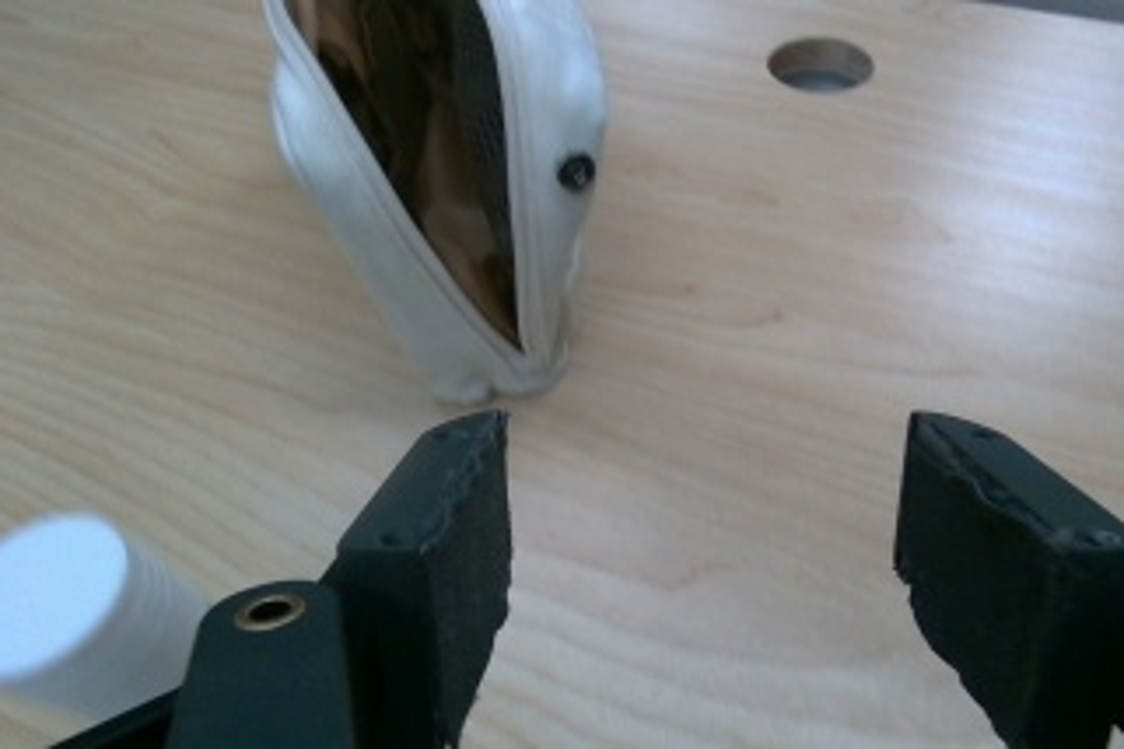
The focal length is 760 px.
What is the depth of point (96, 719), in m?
0.115
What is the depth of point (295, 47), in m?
0.178
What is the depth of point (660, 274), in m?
0.279
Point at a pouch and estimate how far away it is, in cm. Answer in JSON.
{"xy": [456, 166], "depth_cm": 20.7}
